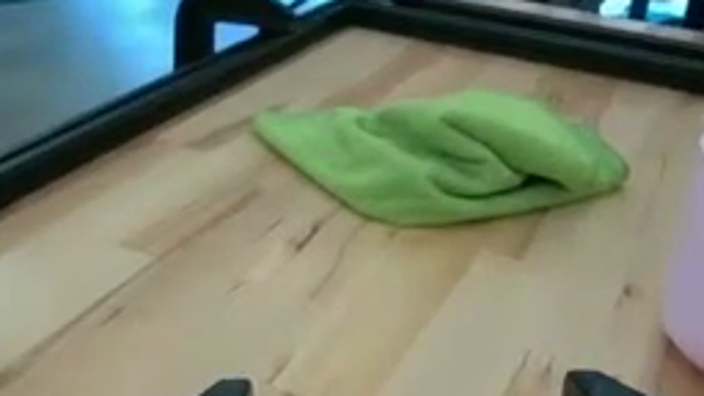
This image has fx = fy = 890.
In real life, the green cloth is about 6.8 in long.
